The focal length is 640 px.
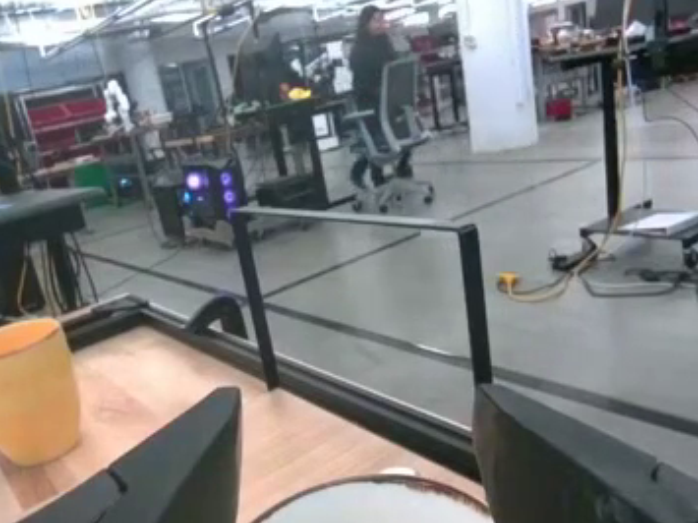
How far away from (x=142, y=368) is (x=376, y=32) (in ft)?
15.503

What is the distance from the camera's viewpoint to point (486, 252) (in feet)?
11.868

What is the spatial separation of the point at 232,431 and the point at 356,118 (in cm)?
500.5

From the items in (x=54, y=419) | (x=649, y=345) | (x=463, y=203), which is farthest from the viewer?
(x=463, y=203)

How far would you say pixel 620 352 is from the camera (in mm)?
2286

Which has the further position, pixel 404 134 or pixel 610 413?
pixel 404 134

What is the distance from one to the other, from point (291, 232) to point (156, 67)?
178.1 cm

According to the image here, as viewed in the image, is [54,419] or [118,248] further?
[118,248]

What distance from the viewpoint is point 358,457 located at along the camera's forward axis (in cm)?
35.3

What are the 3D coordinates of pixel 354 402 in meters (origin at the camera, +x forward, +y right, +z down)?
(0.476, 0.004, 0.105)

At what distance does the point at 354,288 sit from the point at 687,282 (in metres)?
1.591

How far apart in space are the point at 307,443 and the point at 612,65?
10.157 feet

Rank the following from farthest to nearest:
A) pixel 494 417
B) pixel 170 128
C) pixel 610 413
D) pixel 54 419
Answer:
pixel 170 128, pixel 610 413, pixel 54 419, pixel 494 417

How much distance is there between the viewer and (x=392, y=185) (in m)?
5.286

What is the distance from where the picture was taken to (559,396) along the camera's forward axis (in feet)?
6.805

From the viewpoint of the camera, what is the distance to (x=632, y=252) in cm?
318.3

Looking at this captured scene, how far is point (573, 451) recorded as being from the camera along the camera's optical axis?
0.080m

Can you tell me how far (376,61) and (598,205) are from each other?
197.2 centimetres

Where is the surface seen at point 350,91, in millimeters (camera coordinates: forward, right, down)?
(4990, 4, -1296)

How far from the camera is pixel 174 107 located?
528.8cm

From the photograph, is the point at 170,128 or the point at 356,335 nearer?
the point at 356,335

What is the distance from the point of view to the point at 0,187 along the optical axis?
4.813 feet

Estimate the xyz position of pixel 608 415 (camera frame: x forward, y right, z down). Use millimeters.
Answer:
(1916, 760, 456)
